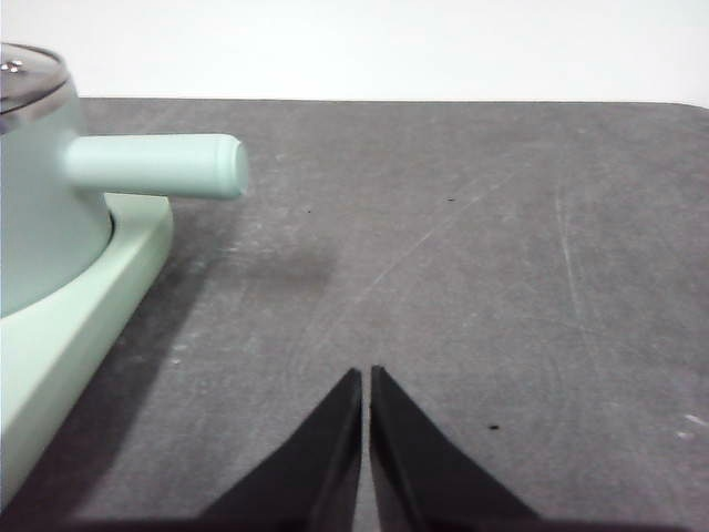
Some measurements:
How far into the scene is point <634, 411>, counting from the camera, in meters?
Estimated at 0.254 m.
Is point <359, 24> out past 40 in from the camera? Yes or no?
no
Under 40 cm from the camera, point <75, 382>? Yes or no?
yes
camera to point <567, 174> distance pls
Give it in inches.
It's 19.1 in away.
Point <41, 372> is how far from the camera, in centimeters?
Somewhere near 20.4 cm.
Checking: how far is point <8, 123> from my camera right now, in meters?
Its depth is about 0.206 m.
